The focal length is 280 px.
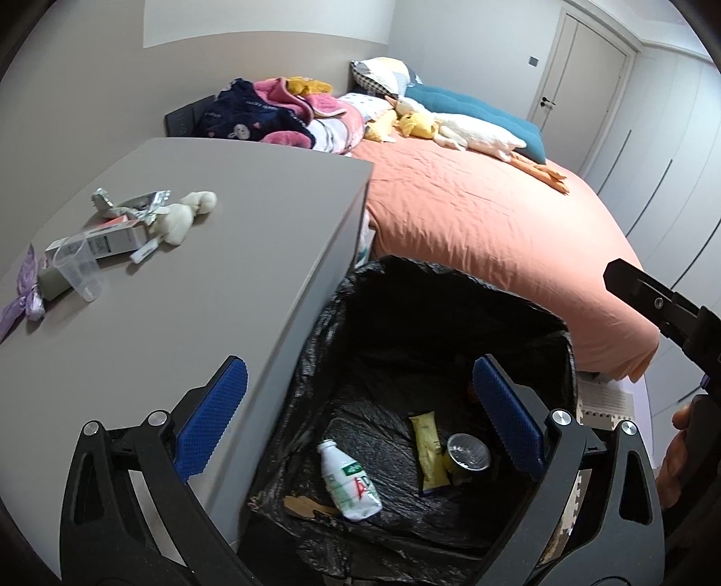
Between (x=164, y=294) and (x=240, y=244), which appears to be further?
(x=240, y=244)

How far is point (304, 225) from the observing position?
0.269 metres

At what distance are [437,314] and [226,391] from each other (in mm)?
363

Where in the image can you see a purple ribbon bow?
(21, 302)

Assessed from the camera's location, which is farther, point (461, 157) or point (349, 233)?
point (461, 157)

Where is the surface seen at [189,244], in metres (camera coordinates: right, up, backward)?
(-0.171, 0.043, -0.232)

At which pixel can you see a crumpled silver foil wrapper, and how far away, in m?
[135, 205], 0.244 m

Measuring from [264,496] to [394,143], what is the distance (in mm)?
1310

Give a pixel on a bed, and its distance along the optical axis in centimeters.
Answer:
[495, 225], 87.1 centimeters

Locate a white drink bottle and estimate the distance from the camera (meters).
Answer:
[349,482], 0.333 meters

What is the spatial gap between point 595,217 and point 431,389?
4.898 ft

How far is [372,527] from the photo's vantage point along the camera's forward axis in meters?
0.306

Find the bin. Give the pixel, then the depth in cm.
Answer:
[433, 405], 45.3 cm

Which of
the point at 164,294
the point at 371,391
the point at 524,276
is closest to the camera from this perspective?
the point at 164,294

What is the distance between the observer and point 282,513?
0.586ft

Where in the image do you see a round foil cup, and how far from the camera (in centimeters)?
(468, 451), 38.7 centimeters

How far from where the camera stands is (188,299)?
19.5 cm

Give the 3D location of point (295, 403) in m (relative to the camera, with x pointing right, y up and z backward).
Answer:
(-0.065, -0.111, -0.246)

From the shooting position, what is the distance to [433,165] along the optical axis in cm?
107.2

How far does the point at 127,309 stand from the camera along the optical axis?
0.578ft

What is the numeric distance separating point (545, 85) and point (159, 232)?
3.236 m

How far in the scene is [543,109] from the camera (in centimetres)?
196.7

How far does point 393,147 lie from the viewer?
3.687 ft
